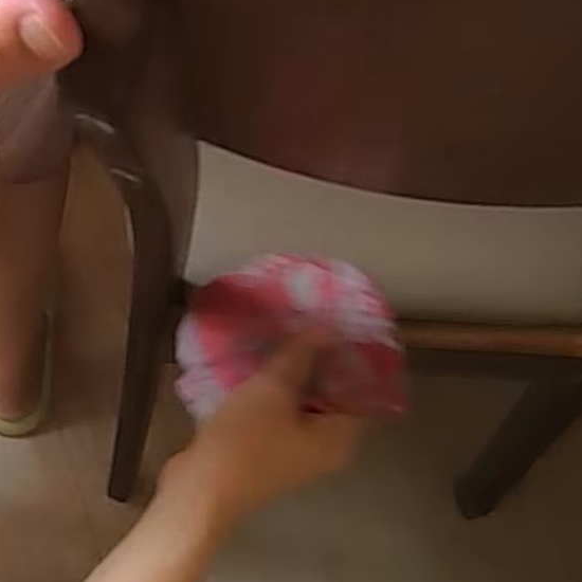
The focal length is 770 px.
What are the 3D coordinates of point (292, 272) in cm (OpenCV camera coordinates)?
(-0.1, -1.0, 47.9)

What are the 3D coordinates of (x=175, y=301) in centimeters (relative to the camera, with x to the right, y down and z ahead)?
(-8.2, 0.7, 53.6)

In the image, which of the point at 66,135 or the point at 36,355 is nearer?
the point at 66,135

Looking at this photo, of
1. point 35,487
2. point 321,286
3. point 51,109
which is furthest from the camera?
point 35,487

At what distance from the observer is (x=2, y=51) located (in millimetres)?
204

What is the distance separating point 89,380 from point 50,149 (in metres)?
0.430

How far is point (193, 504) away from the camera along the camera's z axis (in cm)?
35.8

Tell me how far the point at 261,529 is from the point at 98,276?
1.165 ft

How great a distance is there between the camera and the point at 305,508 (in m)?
0.849

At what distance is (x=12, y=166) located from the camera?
22.38 inches

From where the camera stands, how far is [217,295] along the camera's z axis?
48.4cm

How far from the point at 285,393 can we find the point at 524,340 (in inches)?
9.14

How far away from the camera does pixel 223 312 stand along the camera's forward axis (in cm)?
47.0

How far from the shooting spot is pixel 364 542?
83.5 centimetres

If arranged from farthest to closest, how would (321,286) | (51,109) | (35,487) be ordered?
(35,487) > (51,109) > (321,286)

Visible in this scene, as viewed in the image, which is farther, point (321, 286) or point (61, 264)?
point (61, 264)

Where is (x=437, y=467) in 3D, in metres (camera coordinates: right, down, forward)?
(0.155, 0.193, 0.855)

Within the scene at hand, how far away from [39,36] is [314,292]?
28.0 cm

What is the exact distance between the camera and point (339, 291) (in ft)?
1.489

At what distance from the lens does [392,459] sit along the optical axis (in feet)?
2.819

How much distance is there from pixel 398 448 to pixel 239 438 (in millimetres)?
518

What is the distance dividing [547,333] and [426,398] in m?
0.315
